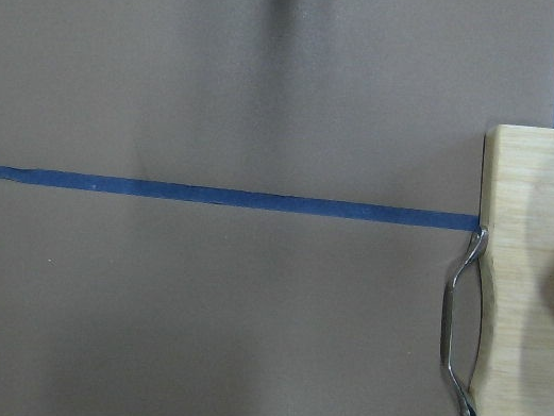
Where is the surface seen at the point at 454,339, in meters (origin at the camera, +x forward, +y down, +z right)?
(0.303, 0.081, 0.108)

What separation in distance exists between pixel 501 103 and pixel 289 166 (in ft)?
0.458

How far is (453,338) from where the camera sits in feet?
0.995

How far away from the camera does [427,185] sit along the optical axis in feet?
1.016

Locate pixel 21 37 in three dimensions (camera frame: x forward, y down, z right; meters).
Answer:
(0.308, -0.108, -0.162)

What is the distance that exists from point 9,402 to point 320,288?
20.2cm

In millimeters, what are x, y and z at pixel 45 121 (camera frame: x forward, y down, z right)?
(304, -54, -145)

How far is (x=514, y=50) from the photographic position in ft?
1.044

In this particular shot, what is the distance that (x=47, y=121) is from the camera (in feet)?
0.999

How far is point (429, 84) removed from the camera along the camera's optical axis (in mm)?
315

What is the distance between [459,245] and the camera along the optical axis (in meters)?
0.308

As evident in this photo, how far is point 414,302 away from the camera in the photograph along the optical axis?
0.304 meters

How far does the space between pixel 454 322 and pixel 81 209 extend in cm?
24.0

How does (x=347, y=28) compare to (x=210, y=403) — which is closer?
(x=210, y=403)

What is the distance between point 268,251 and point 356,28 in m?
0.152

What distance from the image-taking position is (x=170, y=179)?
305 mm

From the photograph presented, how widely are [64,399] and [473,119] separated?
0.306 m

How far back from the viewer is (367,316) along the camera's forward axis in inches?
11.92

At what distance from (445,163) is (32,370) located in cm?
28.4
